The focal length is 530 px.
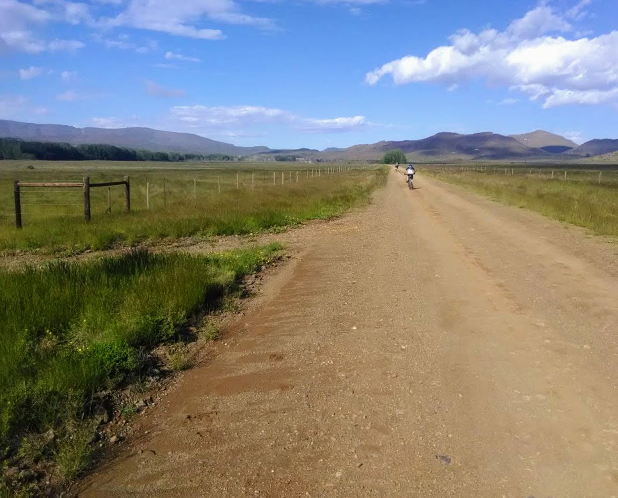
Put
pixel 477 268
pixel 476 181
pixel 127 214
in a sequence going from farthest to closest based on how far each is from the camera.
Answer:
pixel 476 181
pixel 127 214
pixel 477 268

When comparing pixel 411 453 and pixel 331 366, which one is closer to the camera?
pixel 411 453

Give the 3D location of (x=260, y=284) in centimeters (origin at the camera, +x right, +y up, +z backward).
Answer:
(-78, -57, -852)

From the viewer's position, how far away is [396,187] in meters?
40.2

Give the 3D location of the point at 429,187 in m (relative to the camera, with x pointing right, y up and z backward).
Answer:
(8.99, 4.59, -39.34)

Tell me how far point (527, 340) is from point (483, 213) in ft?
47.6

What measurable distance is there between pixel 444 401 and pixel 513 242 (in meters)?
9.09

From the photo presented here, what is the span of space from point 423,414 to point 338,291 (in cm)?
378

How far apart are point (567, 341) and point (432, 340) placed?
141cm

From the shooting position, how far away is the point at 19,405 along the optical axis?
399cm

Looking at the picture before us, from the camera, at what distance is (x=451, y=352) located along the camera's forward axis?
5.33m

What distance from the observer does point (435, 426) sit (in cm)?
393

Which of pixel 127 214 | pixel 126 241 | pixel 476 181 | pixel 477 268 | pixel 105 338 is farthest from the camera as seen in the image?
pixel 476 181

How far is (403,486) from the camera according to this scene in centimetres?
326

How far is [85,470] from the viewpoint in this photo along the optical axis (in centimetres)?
347

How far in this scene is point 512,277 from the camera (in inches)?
338

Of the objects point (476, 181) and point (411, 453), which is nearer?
point (411, 453)

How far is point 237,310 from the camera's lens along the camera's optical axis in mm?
7031

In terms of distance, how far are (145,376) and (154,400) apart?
1.35 feet

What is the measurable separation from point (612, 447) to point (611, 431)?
24 cm

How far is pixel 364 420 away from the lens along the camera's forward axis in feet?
13.2

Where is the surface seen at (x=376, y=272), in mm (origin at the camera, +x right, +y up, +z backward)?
(1158, -409, -9039)

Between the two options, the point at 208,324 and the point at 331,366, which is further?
the point at 208,324
